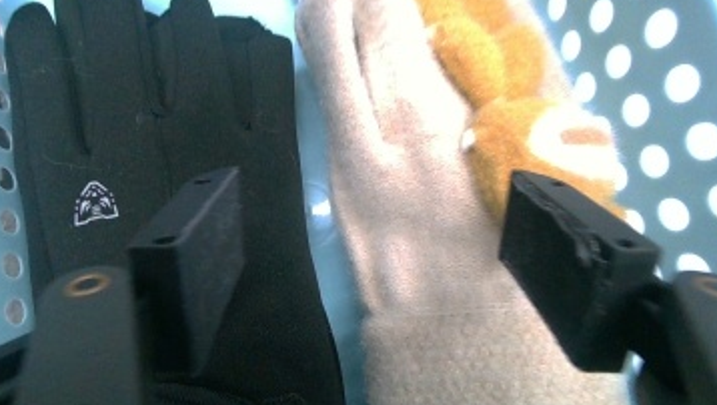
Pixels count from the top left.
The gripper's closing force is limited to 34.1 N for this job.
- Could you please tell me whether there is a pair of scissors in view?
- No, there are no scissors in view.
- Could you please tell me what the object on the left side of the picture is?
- It is a black glove with a small white logo on it.
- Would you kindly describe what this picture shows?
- A black glove and a fuzzy beige glove lie side by side in a light blue basket with round holes, with an orange and white plush item at the upper right and dark gripper jaws in the foreground.
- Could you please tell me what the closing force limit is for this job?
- 34.1 N
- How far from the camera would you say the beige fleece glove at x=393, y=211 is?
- Approx. 12.7 centimeters
